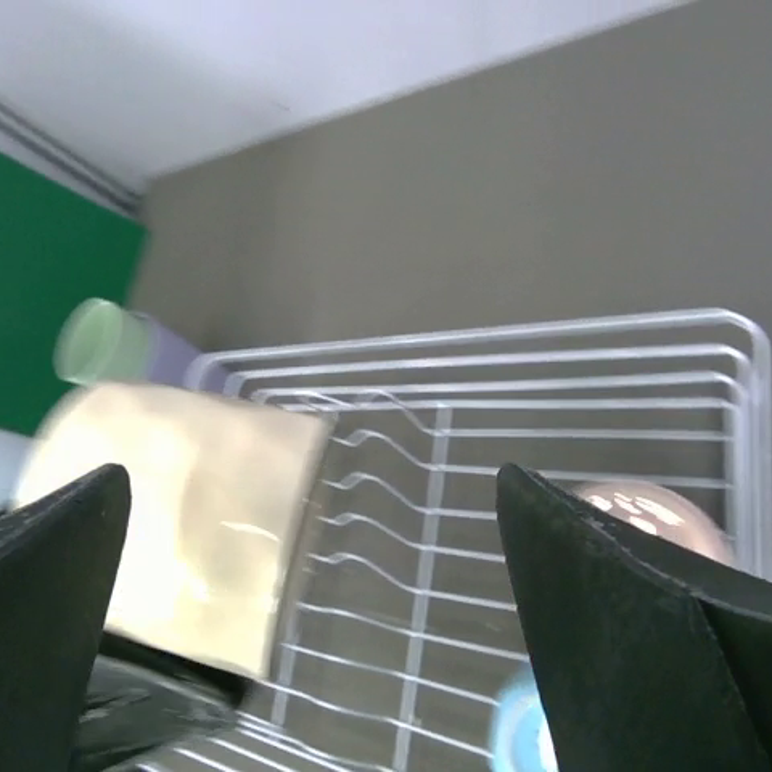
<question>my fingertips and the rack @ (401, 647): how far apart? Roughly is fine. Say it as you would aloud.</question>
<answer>thirty-seven centimetres</answer>
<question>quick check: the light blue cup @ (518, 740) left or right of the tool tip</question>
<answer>right</answer>
